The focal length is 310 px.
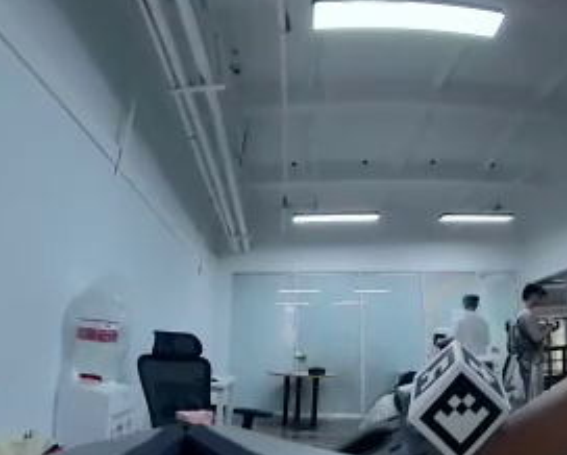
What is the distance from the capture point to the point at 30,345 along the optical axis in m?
0.93

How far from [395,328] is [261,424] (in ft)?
9.09

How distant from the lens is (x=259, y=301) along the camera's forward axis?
5.32 meters

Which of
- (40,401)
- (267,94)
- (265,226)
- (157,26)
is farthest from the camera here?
(265,226)

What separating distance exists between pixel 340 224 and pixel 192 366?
4.58 m

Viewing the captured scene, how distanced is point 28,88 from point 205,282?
3696 millimetres

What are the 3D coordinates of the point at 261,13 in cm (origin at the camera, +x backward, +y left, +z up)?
(-271.4, 9.3, 195.3)

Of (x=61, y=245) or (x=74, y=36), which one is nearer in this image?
(x=61, y=245)

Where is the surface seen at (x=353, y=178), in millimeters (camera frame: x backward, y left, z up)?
(-5206, -1104, 771)

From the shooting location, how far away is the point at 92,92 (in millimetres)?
1572

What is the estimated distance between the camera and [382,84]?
3.73 metres

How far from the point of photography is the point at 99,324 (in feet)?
3.97

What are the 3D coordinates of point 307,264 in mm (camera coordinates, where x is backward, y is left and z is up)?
(-5648, -426, -629)

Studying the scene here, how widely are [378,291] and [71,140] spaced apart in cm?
524.4

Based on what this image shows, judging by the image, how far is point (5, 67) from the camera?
87.2 cm

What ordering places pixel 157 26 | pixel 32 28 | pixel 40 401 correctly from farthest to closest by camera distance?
pixel 157 26 → pixel 32 28 → pixel 40 401

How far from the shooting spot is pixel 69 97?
134.1 centimetres

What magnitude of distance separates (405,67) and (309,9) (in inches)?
53.37

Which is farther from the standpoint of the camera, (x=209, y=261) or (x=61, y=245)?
(x=209, y=261)

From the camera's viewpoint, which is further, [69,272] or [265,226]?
[265,226]

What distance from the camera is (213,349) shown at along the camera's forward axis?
4759 mm

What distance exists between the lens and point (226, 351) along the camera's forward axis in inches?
194.49

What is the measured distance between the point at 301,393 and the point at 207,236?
2.86 meters
